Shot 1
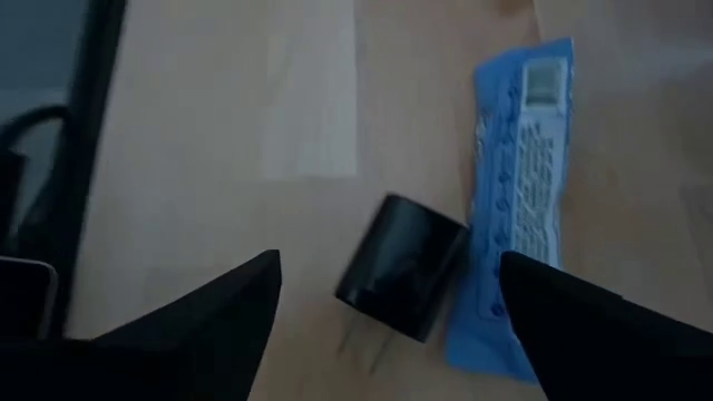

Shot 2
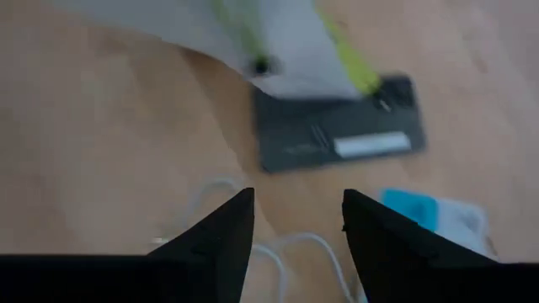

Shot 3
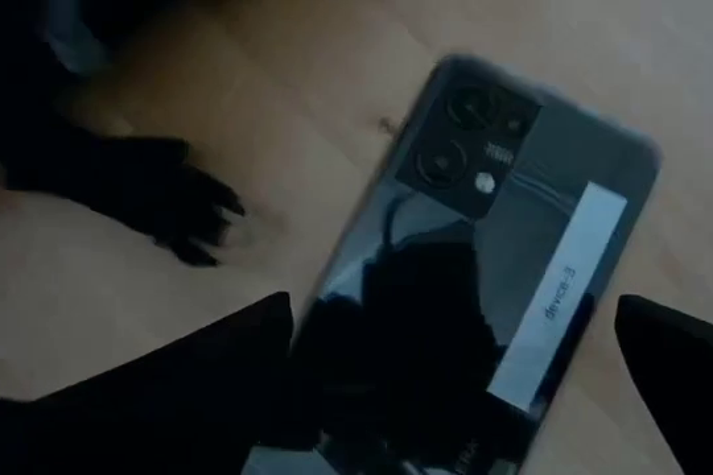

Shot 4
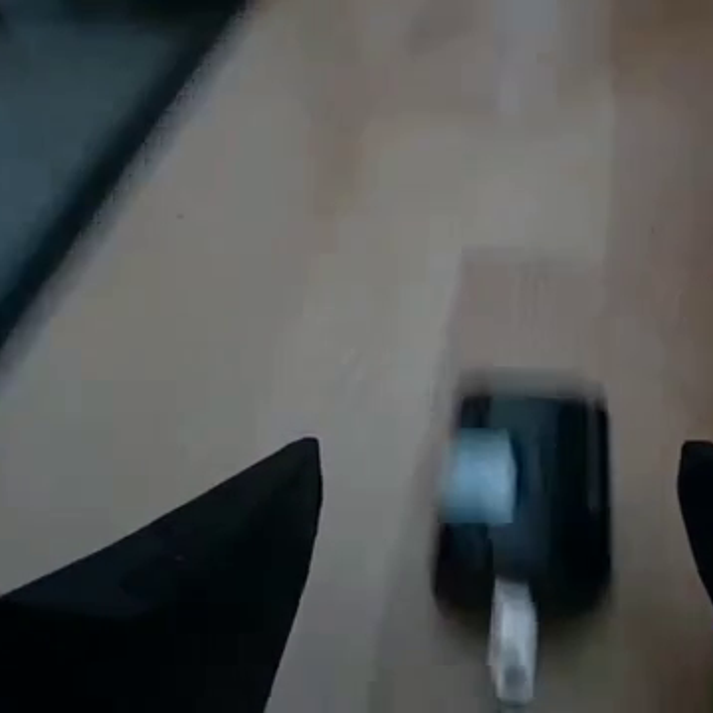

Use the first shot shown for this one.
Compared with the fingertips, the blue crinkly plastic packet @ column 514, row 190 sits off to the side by 4 centimetres to the right.
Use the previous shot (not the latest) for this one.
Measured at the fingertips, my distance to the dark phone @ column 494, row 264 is 3 centimetres.
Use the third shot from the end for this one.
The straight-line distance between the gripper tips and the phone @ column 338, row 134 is 13 centimetres.
